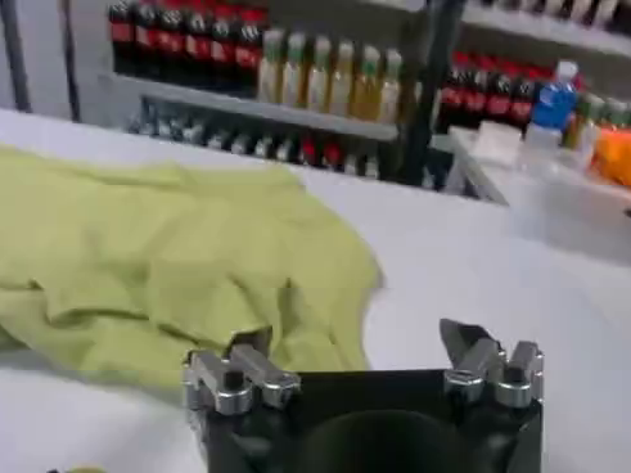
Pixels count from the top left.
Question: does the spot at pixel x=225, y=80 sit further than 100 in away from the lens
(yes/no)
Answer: no

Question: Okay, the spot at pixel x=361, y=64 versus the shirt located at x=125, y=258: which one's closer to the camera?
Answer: shirt located at x=125, y=258

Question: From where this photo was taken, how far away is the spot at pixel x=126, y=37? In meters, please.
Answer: 1.265

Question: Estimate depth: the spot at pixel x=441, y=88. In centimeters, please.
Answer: 112.4

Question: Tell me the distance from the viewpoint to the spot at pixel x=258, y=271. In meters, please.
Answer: 0.339

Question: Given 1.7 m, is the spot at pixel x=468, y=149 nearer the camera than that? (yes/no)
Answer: yes

